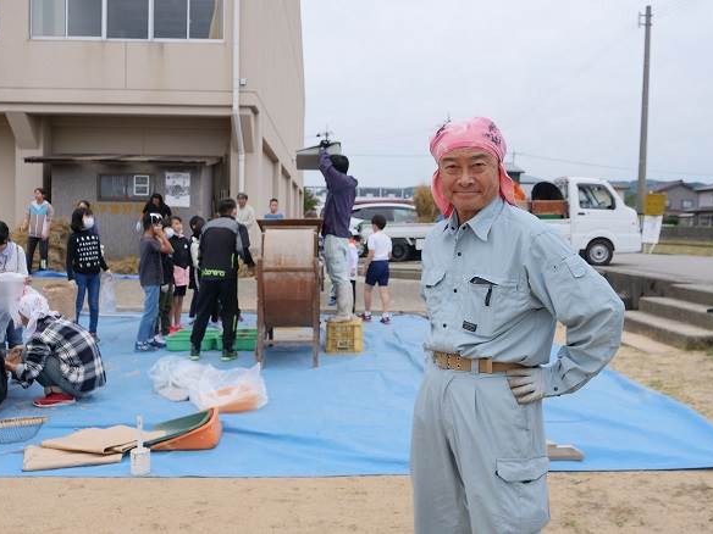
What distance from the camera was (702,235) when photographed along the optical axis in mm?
42425

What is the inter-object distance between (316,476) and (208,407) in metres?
1.68

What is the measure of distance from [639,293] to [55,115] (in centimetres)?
1280

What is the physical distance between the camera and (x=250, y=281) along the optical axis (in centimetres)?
1466

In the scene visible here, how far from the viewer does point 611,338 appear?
2262mm

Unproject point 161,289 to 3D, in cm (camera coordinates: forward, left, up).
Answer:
(922, 248, -29)

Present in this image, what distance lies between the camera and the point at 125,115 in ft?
52.3

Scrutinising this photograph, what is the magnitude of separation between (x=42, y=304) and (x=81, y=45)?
10.5 m

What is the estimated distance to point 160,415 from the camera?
603cm

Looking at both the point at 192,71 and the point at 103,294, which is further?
the point at 192,71

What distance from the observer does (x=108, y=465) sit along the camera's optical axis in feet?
15.9

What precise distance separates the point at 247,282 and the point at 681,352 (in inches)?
338

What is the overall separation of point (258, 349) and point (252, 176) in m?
8.99

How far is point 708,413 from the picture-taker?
243 inches

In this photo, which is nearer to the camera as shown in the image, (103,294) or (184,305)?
(103,294)

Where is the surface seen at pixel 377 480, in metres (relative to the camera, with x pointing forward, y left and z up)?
(4.64, -0.14, -1.38)

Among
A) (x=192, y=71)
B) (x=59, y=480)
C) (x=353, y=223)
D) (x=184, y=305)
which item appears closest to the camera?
(x=59, y=480)

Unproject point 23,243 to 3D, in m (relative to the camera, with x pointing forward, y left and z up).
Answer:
(14.81, 6.80, 0.49)

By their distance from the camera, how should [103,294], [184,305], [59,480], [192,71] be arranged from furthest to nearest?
[192,71], [184,305], [103,294], [59,480]

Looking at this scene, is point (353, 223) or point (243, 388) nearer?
point (243, 388)

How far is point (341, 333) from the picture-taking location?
8.71 m

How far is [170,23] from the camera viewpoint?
50.9 feet

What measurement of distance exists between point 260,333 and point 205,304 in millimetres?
684
